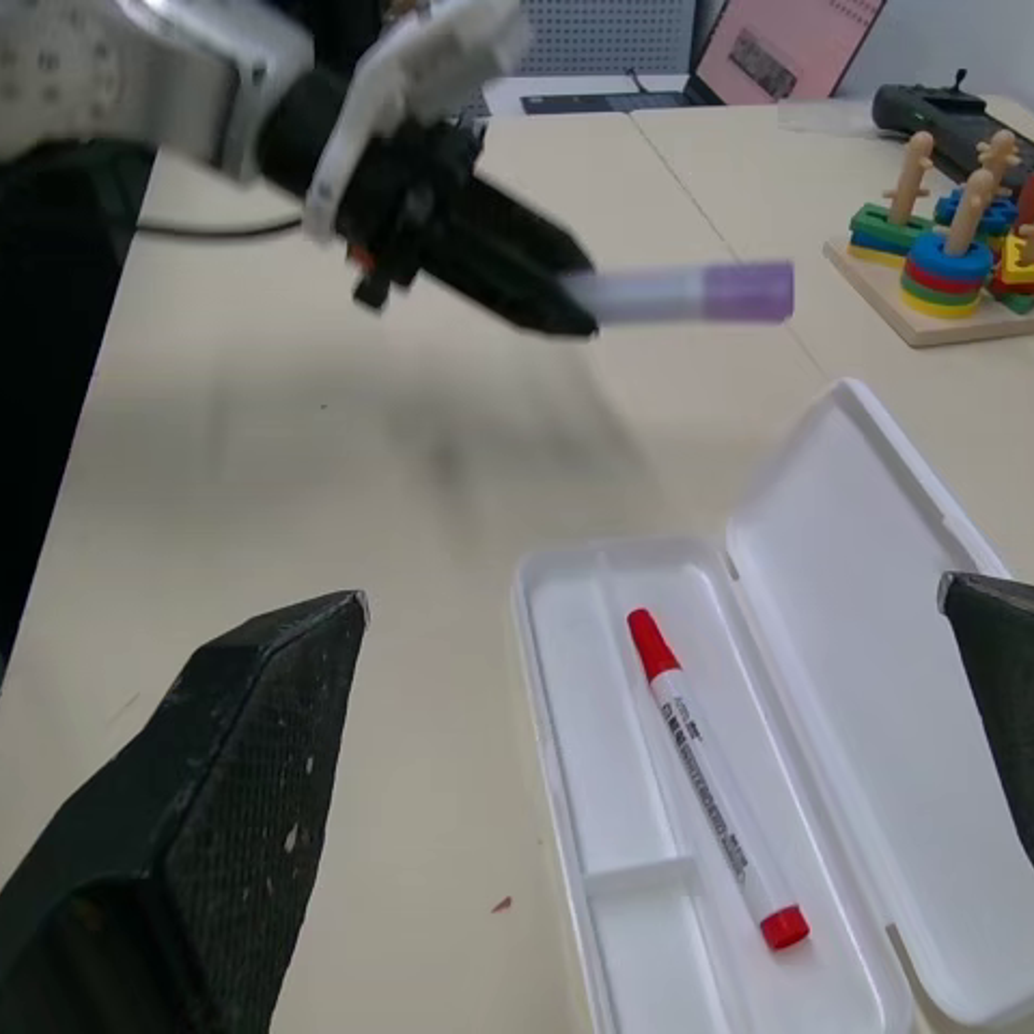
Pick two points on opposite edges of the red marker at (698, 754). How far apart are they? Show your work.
Real size ≈ 12.7 cm
Edges: (629, 614), (791, 944)
Size in pixels = sqrt((791 - 629)^2 + (944 - 614)^2) = 368 px
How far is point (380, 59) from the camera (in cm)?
28.4
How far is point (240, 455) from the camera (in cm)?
40.7
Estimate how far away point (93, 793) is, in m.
0.062
